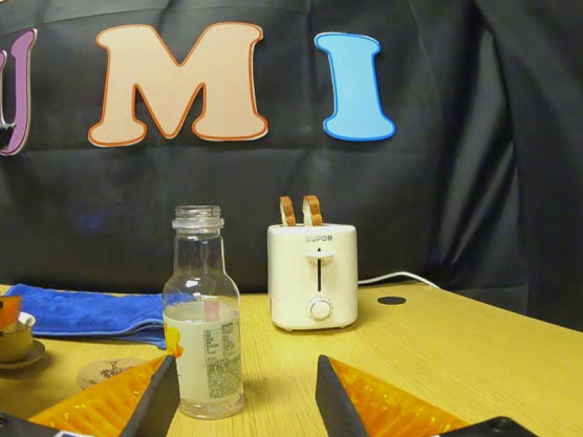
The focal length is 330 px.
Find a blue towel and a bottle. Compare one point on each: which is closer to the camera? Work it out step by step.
Blue towel: at (73, 314), depth ≈ 42.5 cm
Bottle: at (199, 296), depth ≈ 23.9 cm
Comparison: 23.9 < 42.5
Answer: bottle
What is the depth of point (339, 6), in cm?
68.9
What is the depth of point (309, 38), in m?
0.68
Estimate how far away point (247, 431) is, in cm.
22.5
